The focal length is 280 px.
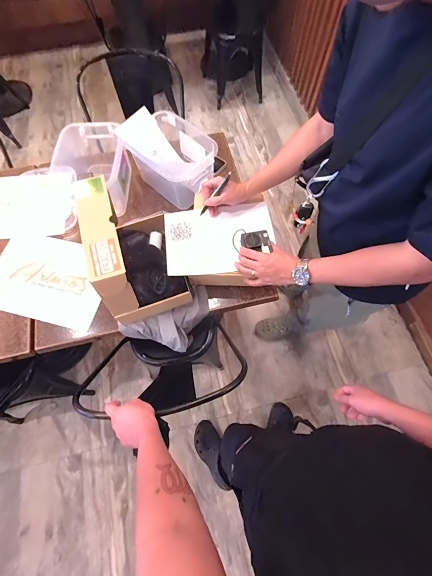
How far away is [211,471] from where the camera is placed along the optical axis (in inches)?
46.08

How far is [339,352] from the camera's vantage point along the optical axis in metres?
1.38

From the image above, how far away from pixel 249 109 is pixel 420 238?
6.369 ft

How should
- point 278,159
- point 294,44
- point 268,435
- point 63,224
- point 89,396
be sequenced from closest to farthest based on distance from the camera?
point 268,435 < point 278,159 < point 63,224 < point 89,396 < point 294,44

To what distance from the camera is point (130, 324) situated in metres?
0.77

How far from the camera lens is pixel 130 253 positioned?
0.81m

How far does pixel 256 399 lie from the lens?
1334mm

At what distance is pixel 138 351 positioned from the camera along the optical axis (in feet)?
3.33

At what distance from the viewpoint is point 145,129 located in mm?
847

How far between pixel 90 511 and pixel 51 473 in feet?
0.76

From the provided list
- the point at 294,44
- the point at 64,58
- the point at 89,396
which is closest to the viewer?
the point at 89,396

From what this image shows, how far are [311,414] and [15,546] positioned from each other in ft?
4.19

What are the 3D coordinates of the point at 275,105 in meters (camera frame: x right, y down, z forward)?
(0.421, -1.285, 2.003)

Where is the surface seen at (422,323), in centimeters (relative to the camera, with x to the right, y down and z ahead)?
(96.7, 16.7, 133.4)

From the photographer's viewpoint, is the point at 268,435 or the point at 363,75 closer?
the point at 363,75

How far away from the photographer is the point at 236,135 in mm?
1901

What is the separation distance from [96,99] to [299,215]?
215.3 cm

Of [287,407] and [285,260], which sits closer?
[285,260]

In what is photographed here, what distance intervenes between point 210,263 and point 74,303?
1.336 feet

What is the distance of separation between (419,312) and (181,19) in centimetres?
204.2

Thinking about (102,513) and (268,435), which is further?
(102,513)

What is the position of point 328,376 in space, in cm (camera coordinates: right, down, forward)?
(53.0, 41.8, 134.2)

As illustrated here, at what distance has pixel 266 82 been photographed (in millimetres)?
1950
